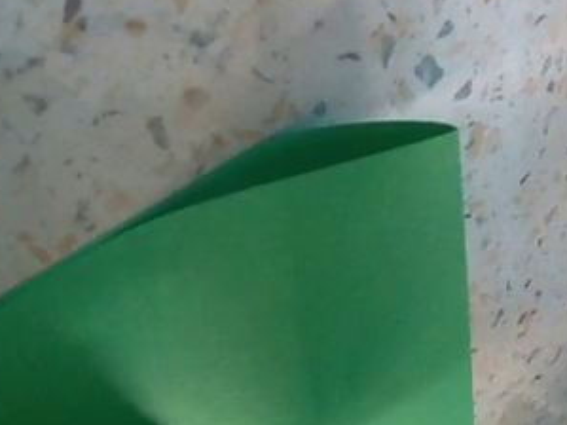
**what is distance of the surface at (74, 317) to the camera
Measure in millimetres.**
Relative to the camera, the surface at (74, 317) sits at a depth of 70 mm.

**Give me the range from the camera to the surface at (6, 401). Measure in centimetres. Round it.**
In camera coordinates, the surface at (6, 401) has a depth of 7 cm.

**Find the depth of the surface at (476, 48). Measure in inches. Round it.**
The surface at (476, 48) has a depth from the camera of 4 in.

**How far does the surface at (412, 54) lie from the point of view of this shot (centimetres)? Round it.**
From the viewpoint of this photo, the surface at (412, 54) is 9 cm away.

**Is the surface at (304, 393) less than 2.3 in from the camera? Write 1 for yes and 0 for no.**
0

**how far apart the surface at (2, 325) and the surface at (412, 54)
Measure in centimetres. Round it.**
Straight-line distance, the surface at (2, 325) to the surface at (412, 54): 5 cm.

